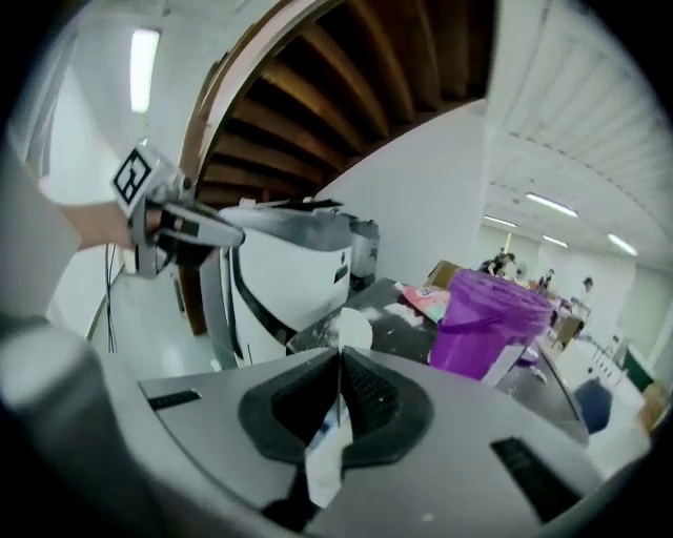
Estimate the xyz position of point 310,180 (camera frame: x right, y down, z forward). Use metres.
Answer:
(-0.310, -0.945, 1.537)

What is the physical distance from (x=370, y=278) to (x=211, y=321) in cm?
114.8

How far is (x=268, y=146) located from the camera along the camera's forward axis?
102.9 cm

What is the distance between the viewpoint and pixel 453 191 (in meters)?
1.127

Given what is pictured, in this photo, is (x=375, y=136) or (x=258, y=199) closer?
(x=375, y=136)

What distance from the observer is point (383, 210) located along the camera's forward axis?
4.770ft

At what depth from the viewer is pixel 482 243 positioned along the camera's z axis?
3.235 metres

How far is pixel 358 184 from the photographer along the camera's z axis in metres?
1.511

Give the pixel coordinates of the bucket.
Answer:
(489, 319)

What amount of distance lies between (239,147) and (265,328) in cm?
122.8

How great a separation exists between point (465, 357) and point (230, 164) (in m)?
1.700

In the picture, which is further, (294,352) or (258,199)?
(258,199)

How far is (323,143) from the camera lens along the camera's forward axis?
1.187 m

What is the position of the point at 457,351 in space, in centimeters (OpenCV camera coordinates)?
(17.0, 11.9, 18.3)

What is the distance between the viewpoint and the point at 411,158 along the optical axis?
47.47 inches

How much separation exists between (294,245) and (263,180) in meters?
1.337

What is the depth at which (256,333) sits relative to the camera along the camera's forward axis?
0.511 m

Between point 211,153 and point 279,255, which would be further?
point 211,153
